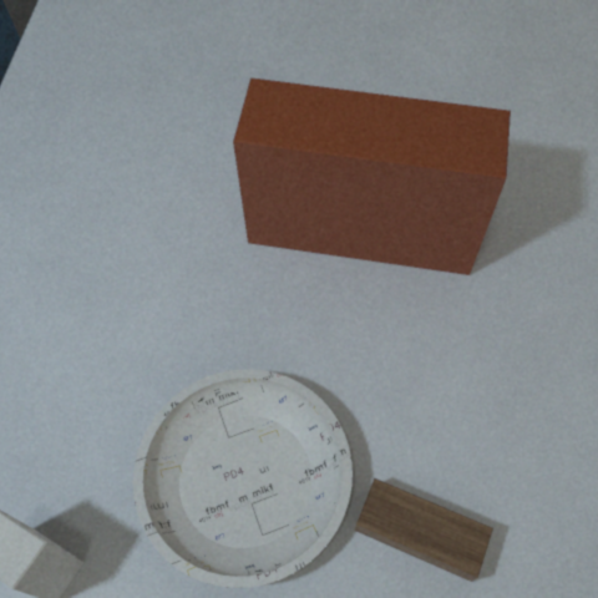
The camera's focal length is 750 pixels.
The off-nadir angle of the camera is 27°.
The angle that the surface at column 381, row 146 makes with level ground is 0°.
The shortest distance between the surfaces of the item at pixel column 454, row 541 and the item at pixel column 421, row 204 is 13 cm.
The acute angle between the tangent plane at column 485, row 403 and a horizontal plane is 0°.
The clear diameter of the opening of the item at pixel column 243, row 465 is 10 cm.
